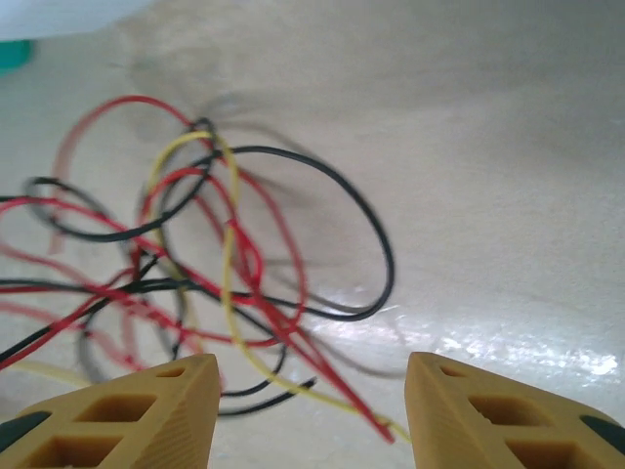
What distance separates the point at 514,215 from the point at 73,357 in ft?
1.273

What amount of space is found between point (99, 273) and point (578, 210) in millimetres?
314

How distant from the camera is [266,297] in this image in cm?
22.2

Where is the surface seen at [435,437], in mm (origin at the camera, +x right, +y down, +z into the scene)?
(24, 40, 74)

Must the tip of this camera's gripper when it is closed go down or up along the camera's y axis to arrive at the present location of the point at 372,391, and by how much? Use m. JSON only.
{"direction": "down", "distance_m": 0.049}

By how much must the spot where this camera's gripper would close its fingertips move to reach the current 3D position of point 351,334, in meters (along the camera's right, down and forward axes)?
(0.020, 0.019, 0.105)

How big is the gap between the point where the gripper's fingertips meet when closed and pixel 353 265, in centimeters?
9.9

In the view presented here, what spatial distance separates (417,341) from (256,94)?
0.145m

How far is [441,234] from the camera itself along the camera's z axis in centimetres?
16.5

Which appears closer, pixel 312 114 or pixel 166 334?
pixel 312 114

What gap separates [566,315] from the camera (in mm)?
148

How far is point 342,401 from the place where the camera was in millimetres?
212

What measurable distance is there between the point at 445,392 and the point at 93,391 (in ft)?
0.219

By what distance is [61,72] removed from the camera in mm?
267

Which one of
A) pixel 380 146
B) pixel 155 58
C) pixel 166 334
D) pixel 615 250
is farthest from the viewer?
pixel 166 334

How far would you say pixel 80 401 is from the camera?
0.226 feet

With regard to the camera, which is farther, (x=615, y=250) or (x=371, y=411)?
(x=371, y=411)

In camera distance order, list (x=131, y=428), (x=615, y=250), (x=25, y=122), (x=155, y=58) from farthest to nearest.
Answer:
1. (x=25, y=122)
2. (x=155, y=58)
3. (x=615, y=250)
4. (x=131, y=428)

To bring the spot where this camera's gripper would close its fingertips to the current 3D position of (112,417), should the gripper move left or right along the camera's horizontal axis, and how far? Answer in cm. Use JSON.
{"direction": "left", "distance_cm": 3.9}

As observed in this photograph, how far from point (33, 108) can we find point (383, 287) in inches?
11.76

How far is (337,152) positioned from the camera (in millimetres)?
180

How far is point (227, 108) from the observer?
0.205 meters

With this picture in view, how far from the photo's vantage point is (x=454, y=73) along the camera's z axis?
0.148 metres

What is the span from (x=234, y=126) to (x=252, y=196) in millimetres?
38

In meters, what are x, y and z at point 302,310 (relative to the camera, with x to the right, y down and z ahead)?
(-0.004, 0.043, 0.211)

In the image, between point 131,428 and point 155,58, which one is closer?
point 131,428

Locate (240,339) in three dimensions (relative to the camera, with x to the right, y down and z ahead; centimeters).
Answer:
(-4.3, 6.7, 23.9)
